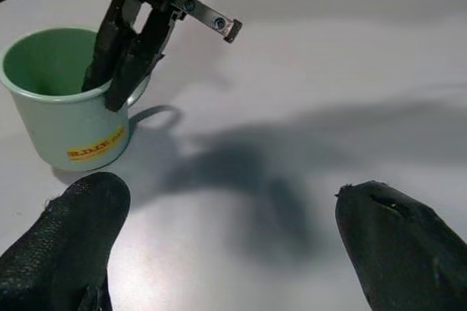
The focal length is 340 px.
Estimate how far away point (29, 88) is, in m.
0.241
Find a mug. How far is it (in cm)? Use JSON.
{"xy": [64, 104], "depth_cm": 20.7}
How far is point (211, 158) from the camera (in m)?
0.274
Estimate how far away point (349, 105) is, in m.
0.298
